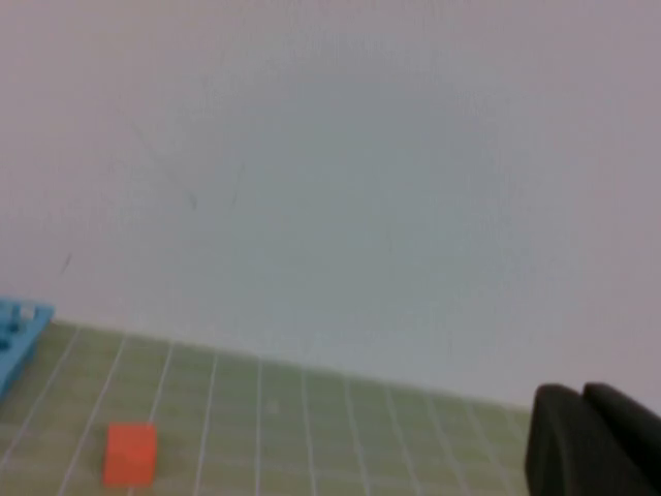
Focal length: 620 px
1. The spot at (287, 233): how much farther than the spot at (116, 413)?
I'd say 10.0 cm.
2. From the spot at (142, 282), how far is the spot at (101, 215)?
They're about 8.5 cm apart.
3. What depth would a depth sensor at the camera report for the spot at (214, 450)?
I'd estimate 56.2 cm.
